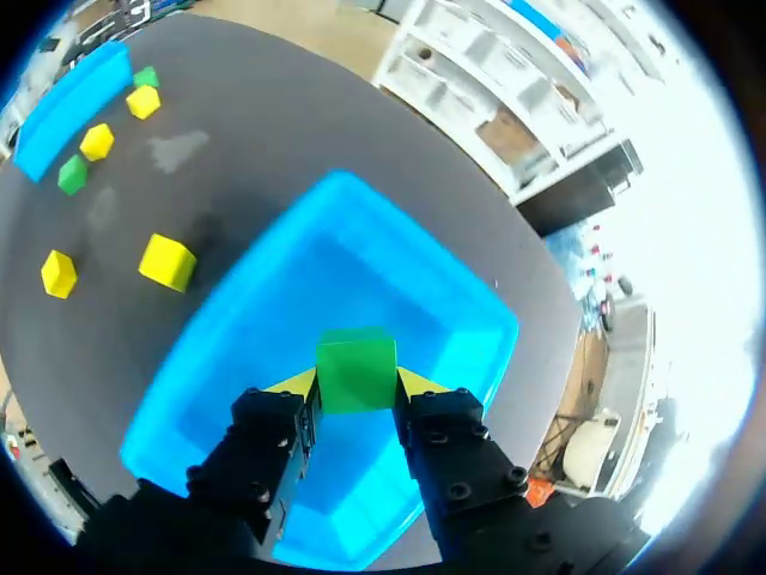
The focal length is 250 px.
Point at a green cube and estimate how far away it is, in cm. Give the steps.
Pixel: (354, 358)
Endpoints: (317, 372), (395, 369)
Apparent span = sqrt((395 - 317)^2 + (372 - 369)^2) = 78 px
Real span: about 3.2 cm
Distance = focal length * real span / apparent span = 250 * 3.2 / 78 = 10.3 cm
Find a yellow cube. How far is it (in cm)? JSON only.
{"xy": [169, 262], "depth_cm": 13.2}
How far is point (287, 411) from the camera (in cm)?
7.3
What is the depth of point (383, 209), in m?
0.144
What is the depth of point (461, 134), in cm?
115.2
